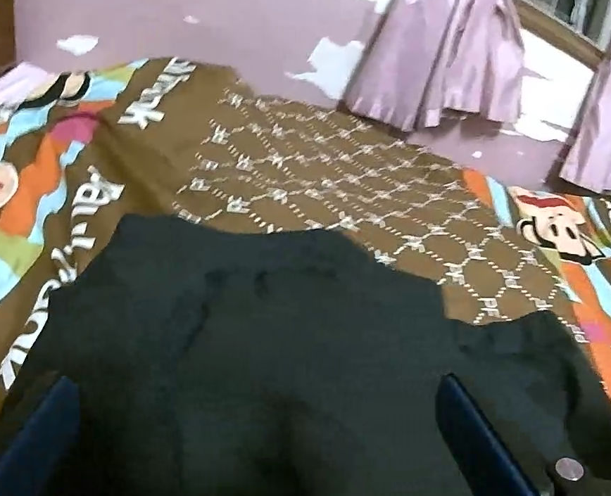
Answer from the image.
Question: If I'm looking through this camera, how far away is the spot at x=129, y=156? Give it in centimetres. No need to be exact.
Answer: approximately 60 centimetres

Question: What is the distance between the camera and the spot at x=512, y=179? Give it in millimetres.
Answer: approximately 1272 millimetres

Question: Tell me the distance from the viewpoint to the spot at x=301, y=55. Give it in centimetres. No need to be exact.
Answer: approximately 105 centimetres

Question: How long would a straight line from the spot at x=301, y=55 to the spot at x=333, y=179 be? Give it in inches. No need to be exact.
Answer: approximately 18 inches

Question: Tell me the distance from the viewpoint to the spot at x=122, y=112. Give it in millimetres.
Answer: approximately 696 millimetres

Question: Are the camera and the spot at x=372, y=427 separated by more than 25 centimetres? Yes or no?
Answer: no

